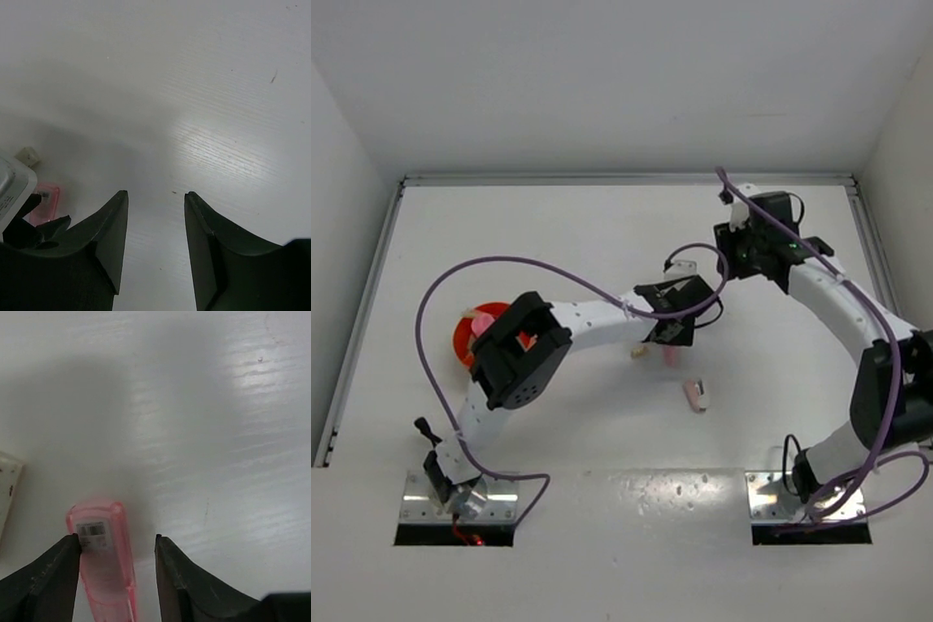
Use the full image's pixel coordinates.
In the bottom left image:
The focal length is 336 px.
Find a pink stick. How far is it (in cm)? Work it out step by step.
Position in the image: (104, 587)
Opposite edges: (83, 582), (134, 574)
Apparent size = √((134 − 83)² + (582 − 574)²) = 52 px
True size ≈ 2.4 cm
Depth = focal length × true size / apparent size = 336 × 2.4 / 52 = 15.5 cm
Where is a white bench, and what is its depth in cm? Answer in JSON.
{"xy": [282, 424], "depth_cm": 15.4}
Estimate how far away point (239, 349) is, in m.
0.144
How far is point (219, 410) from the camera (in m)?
0.150
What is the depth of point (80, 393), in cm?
14.3
